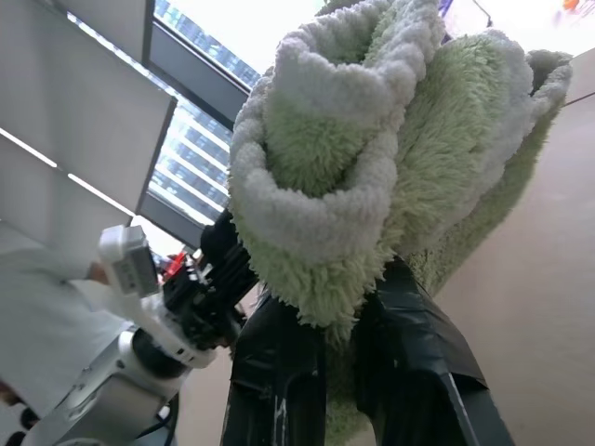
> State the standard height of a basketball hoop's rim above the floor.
A standard basketball rim is 10 feet, or about 3.05 metres, above the floor.
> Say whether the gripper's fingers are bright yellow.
No, the gripper's fingers are black.
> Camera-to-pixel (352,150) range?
6.0 centimeters
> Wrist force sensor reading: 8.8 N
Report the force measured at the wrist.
The wrist force sensor reads 8.8 N.
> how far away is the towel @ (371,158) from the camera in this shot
5.9 centimeters
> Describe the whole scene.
A gripper with black fingers holds a fluffy, pale-green cloth with a whitish border in front of a light-coloured surface. On the left, a white and black robot arm stands in a room with windows, and tall buildings can be seen outside. The view is tilted.
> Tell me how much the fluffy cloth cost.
I can't tell the cloth's price from a photo.
